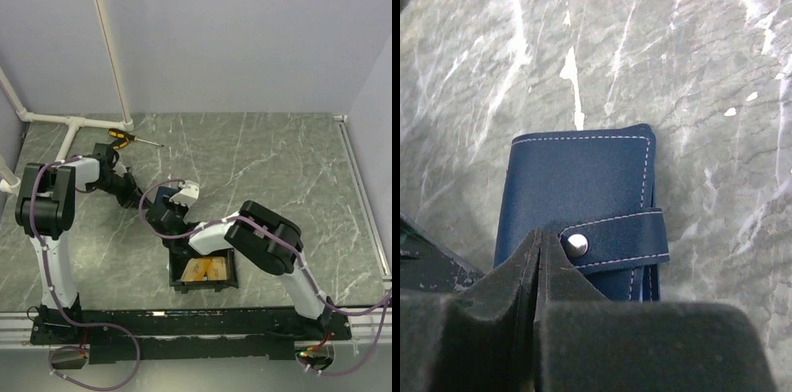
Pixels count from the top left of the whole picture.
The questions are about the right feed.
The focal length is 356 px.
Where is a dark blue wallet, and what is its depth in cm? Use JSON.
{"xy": [580, 184], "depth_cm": 14.8}
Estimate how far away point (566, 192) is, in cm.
14.8
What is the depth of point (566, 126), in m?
0.18
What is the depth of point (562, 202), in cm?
14.8
